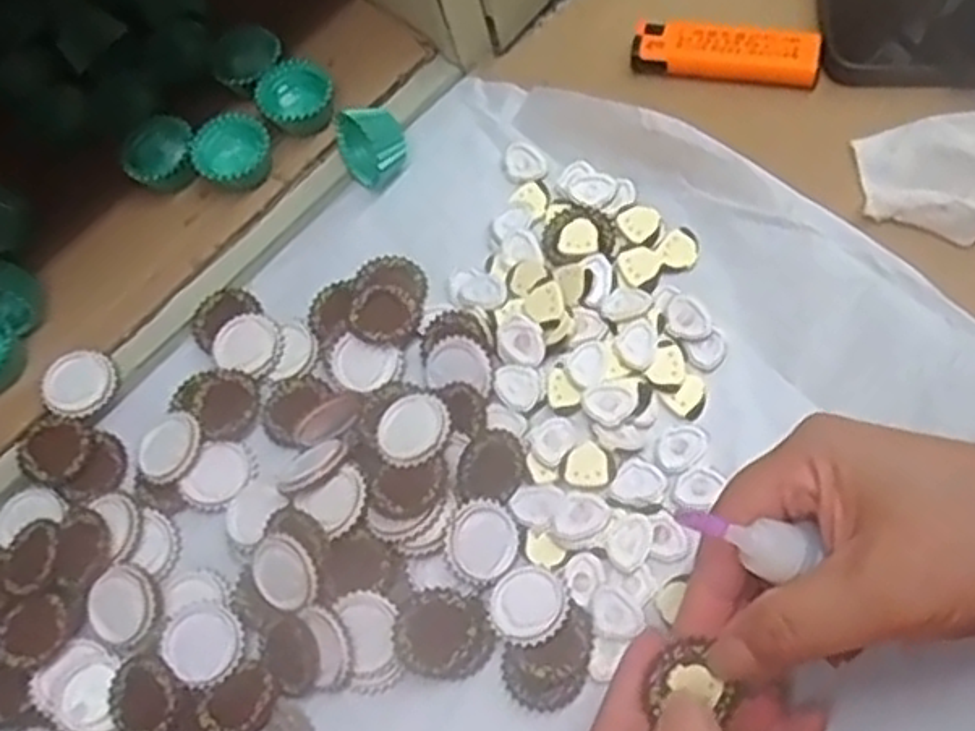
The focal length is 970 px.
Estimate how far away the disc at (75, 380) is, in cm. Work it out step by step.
Edges: (40, 385), (118, 385)
Real span ≈ 3.1 cm
Span in the image = 118 - 40 = 78 px
Depth = focal length × real span / span in the image = 970 × 3.1 / 78 = 38.6 cm
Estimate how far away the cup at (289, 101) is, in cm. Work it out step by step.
Edges: (253, 96), (334, 96)
Real span ≈ 3.5 cm
Span in the image = 334 - 253 = 81 px
Depth = focal length × real span / span in the image = 970 × 3.5 / 81 = 41.9 cm
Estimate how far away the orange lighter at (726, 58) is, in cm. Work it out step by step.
Edges: (631, 44), (820, 62)
Real span ≈ 8.2 cm
Span in the image = √((820 - 631)² + (62 - 44)²) = 190 px
Depth = focal length × real span / span in the image = 970 × 8.2 / 190 = 41.9 cm
